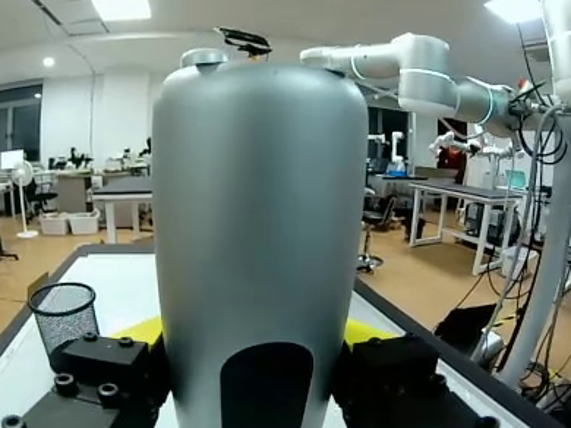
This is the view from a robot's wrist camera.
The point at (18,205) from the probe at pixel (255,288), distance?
Close to 5.80 m.

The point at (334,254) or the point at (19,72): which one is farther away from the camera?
The point at (19,72) is the farther one.

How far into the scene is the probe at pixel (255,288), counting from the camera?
It's about 0.07 m away.

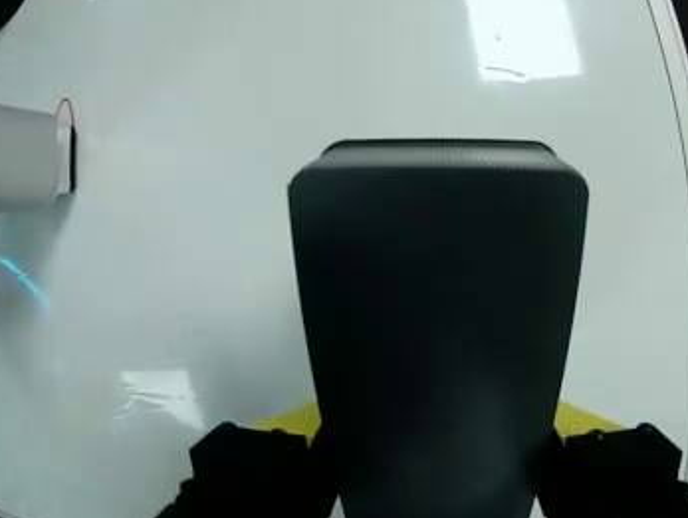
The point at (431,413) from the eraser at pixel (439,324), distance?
Close to 0.02 m.

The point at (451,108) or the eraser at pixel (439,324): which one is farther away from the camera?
The point at (451,108) is the farther one.

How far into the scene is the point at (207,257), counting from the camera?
It's about 0.19 m away.

